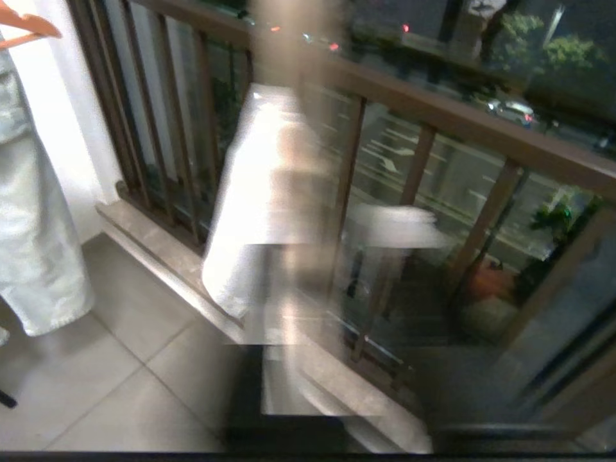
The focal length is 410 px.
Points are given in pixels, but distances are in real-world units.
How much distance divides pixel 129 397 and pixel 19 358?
1.581 ft

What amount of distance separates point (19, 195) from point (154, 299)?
0.838 metres

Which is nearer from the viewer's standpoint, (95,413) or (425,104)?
(425,104)

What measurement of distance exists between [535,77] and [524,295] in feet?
1.146

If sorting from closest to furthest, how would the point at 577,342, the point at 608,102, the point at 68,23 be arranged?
the point at 608,102 → the point at 577,342 → the point at 68,23

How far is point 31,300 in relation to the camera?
1.006 meters

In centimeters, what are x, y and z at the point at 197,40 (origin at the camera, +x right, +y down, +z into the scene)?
(-22.4, -38.5, 83.3)

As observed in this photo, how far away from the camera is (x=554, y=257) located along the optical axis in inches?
24.61

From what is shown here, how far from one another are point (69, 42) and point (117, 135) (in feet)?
1.017

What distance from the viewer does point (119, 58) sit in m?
1.093

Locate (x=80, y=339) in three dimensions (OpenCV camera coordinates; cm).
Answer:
(-84.7, 40.4, 151.6)

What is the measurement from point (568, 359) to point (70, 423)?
1421 mm

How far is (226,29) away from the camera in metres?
0.744

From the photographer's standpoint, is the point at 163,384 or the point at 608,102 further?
the point at 163,384

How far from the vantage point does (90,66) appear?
47.99 inches

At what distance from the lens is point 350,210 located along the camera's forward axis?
2.828ft

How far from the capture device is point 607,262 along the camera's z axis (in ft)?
1.901

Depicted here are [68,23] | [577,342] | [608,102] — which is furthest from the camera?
[68,23]

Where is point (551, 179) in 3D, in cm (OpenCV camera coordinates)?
(32.5, -6.9, 56.3)

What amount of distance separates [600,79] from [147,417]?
56.27 inches

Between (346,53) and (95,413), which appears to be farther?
(95,413)

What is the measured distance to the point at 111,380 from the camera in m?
1.410

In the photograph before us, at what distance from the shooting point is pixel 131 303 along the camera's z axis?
1.600 m
